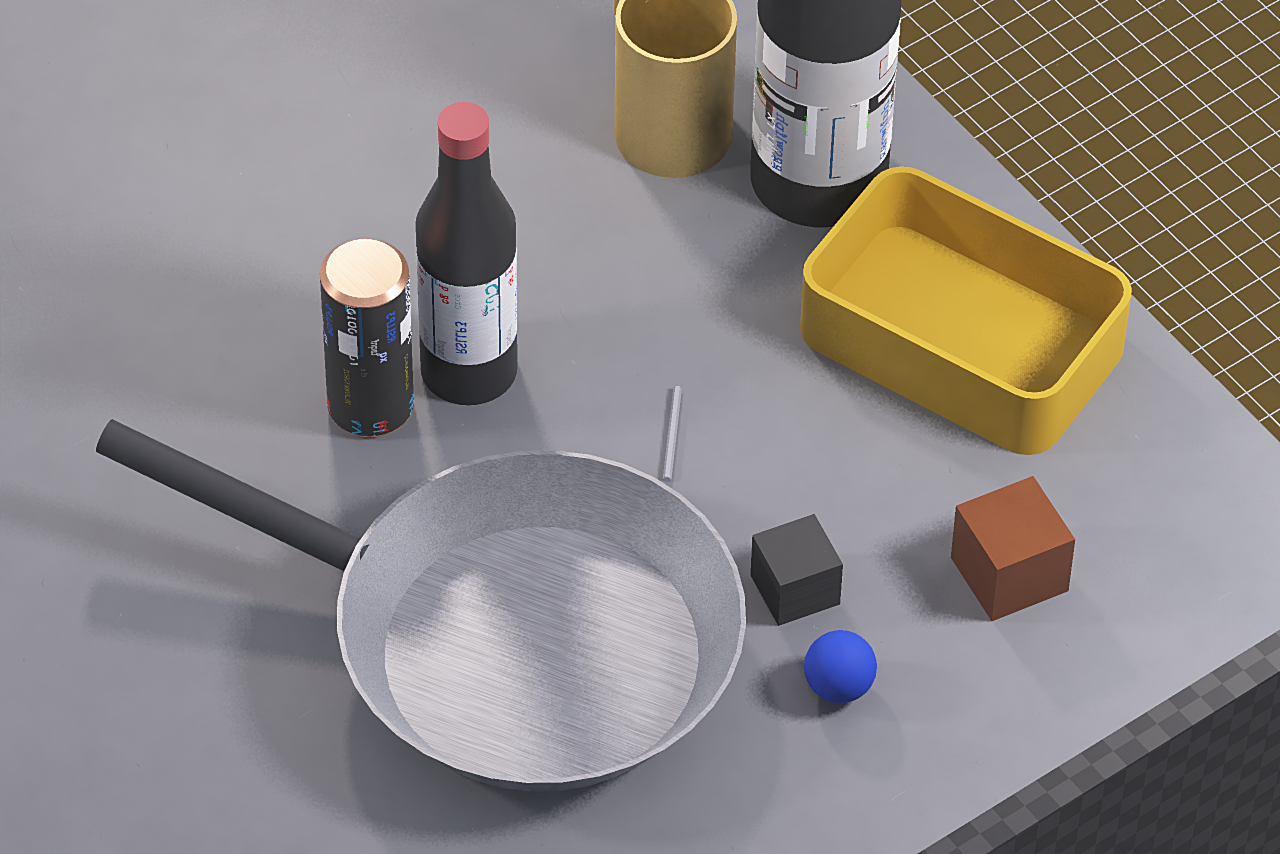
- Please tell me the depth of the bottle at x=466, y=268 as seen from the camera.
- 3.08 m
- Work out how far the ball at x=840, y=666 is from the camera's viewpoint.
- 3.02 m
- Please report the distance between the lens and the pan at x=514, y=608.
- 3.09 m
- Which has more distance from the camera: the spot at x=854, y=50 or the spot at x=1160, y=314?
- the spot at x=1160, y=314
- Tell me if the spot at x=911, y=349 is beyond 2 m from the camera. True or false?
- true
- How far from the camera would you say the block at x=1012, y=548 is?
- 3.06 m
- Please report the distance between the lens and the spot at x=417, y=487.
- 3.09 m
